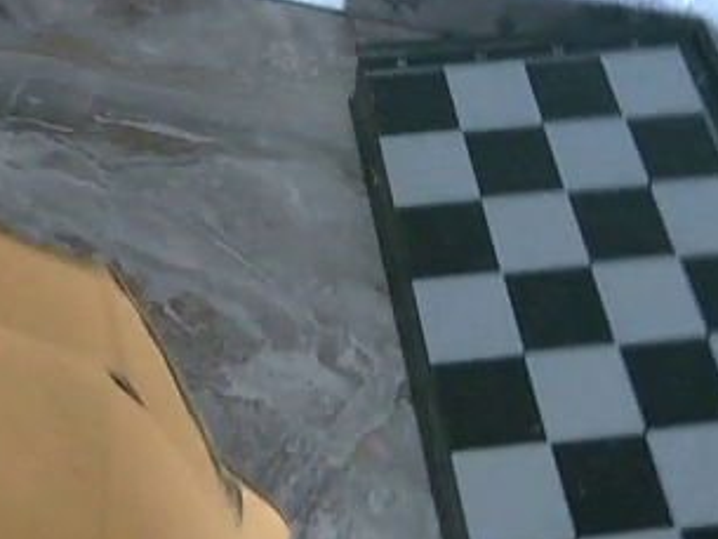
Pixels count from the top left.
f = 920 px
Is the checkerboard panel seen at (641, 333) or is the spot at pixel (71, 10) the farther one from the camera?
spot at pixel (71, 10)
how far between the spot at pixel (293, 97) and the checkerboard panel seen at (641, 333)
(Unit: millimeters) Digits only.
221
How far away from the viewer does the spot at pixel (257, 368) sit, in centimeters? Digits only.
41.7
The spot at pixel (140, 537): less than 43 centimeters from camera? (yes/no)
Yes
